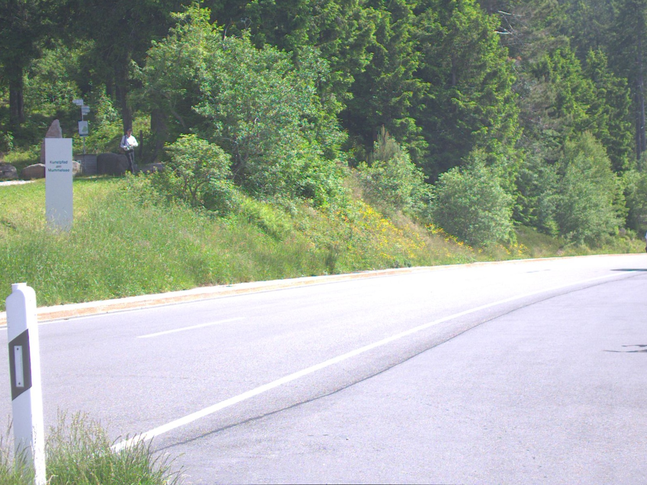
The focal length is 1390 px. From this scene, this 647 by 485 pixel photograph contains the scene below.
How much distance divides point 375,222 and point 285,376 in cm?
4415

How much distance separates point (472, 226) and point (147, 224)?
1445 inches

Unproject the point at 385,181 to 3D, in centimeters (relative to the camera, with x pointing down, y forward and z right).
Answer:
(-274, 6294, 281)

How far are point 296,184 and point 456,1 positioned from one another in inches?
1113

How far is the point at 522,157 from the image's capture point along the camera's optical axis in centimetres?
7746

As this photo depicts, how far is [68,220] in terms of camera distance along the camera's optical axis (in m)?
35.9

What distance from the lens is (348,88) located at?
68398 mm

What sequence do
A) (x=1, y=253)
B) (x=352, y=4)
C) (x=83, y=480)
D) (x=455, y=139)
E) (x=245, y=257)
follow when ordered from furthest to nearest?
(x=455, y=139), (x=352, y=4), (x=245, y=257), (x=1, y=253), (x=83, y=480)

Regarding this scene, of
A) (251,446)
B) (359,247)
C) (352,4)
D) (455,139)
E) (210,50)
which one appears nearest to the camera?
(251,446)

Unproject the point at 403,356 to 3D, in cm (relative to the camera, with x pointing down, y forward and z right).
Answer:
(123, 1501, 87)

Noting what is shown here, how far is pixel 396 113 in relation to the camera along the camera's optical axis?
2939 inches

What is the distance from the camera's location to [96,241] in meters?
32.6

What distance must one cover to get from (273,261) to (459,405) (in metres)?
30.8

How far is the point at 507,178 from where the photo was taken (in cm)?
6797

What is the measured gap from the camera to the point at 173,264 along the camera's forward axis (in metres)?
35.1

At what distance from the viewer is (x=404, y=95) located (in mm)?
74926

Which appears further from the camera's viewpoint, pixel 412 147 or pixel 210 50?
pixel 412 147

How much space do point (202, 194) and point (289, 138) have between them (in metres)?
6.89

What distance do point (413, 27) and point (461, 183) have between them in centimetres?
1036

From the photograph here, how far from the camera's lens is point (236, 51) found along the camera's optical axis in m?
51.8

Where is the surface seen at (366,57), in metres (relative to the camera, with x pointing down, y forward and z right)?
(-9.08, 68.60, 2.12)

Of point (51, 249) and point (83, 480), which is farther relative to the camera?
point (51, 249)
